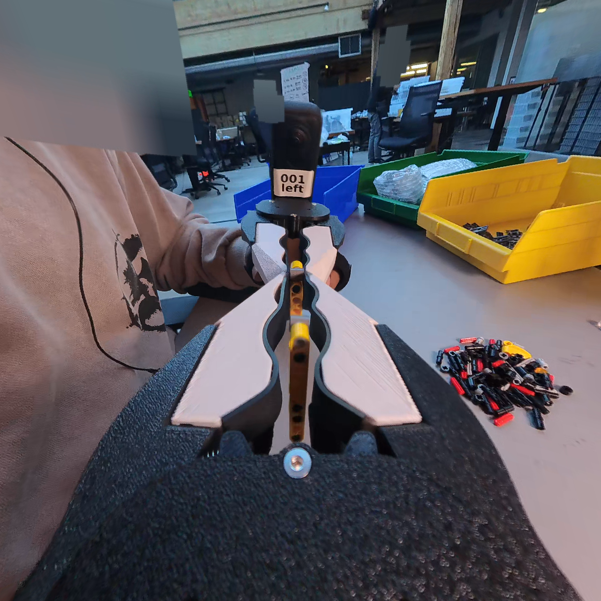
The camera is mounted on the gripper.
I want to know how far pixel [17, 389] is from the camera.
Close to 14.4 cm.
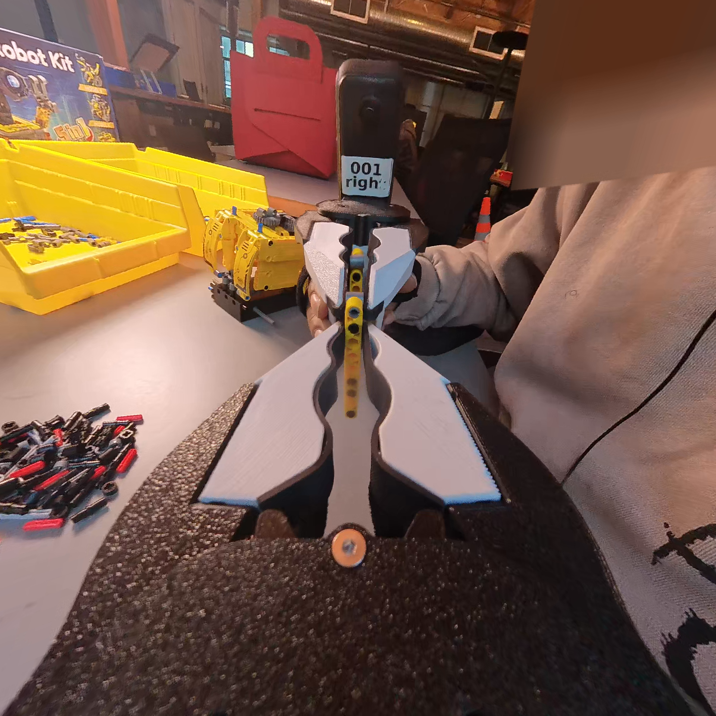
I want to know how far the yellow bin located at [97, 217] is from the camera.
Close to 44.0 cm.
